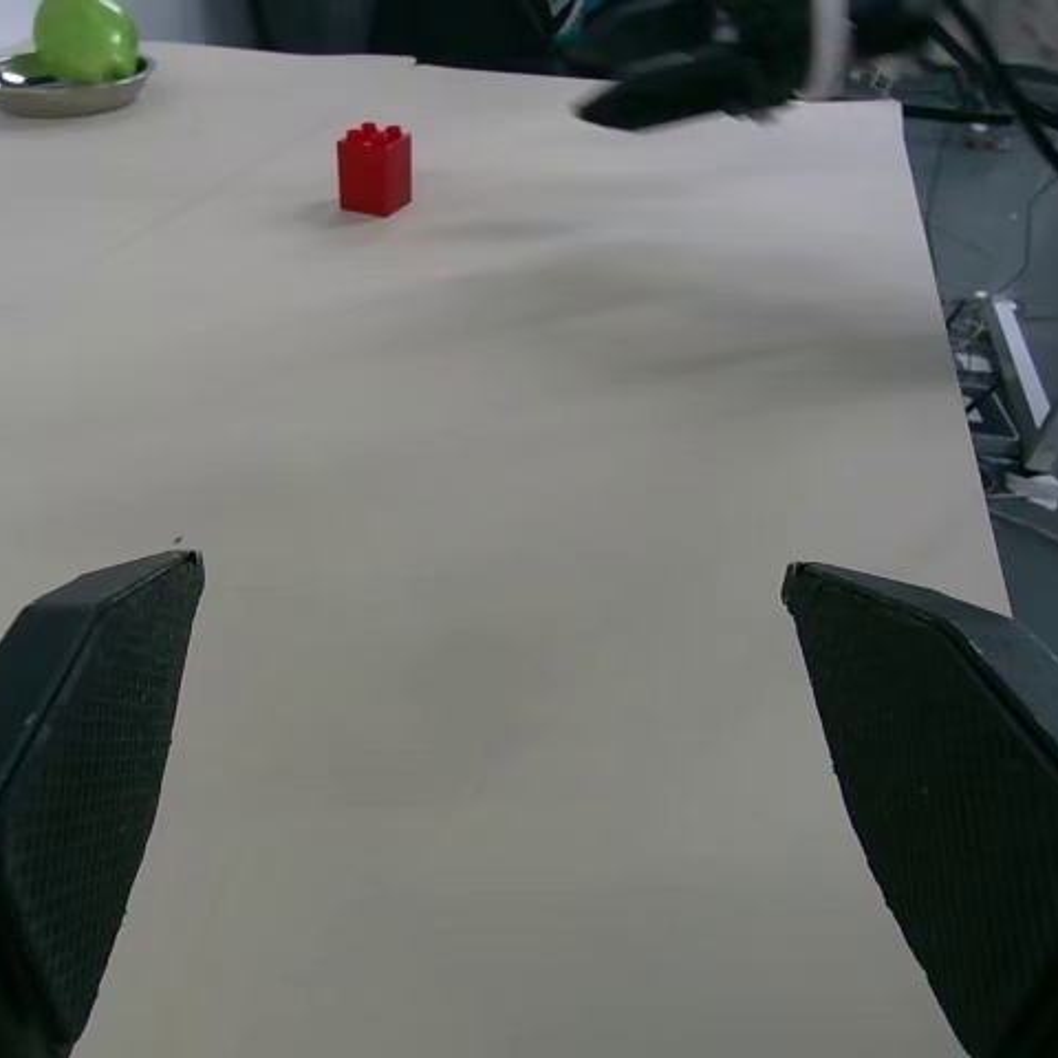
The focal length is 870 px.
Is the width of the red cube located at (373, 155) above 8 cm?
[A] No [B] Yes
[A] No
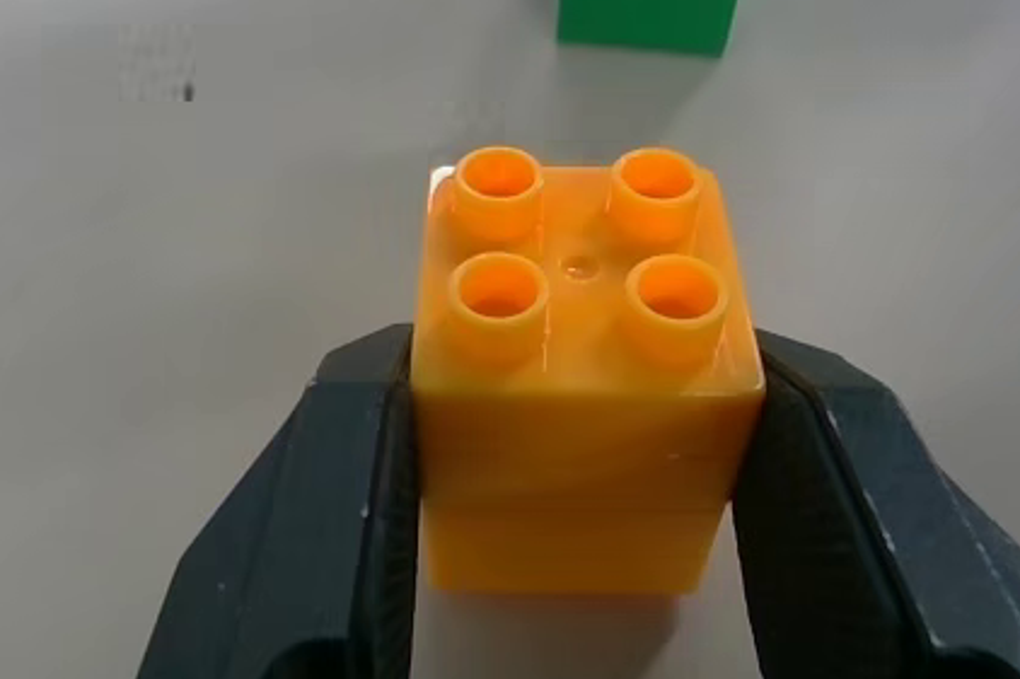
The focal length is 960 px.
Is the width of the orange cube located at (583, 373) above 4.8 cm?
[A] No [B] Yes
[A] No
